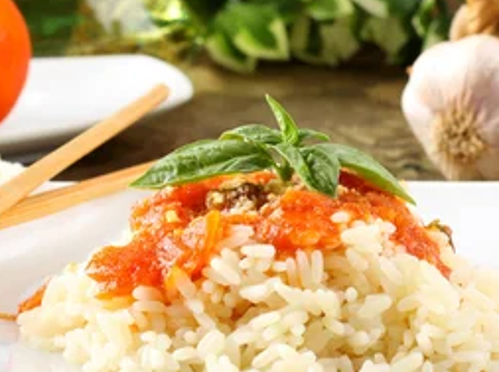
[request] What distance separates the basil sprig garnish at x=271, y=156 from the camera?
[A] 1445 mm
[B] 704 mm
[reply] B
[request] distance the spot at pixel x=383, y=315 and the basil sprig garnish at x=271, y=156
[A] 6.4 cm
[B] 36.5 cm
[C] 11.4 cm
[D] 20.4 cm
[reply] A
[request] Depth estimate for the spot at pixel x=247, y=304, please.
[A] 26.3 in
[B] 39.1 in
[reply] A
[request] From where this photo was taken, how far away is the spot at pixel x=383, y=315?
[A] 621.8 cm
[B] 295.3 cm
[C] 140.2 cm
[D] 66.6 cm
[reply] D
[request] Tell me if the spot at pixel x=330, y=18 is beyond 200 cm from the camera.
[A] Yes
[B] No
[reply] B
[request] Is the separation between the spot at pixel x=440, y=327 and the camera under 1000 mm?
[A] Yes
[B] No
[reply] A
